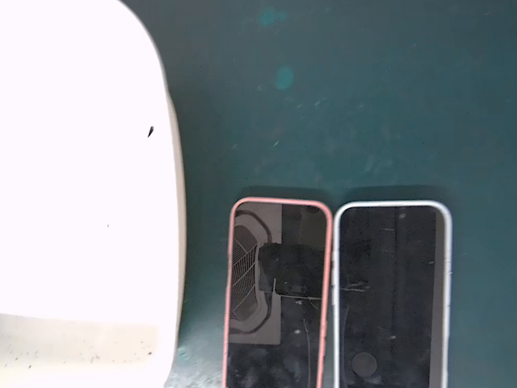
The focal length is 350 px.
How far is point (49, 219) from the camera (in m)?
0.302
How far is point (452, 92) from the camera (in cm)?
23.6
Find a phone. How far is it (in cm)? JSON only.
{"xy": [281, 231], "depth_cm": 25.8}
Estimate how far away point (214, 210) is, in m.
0.270
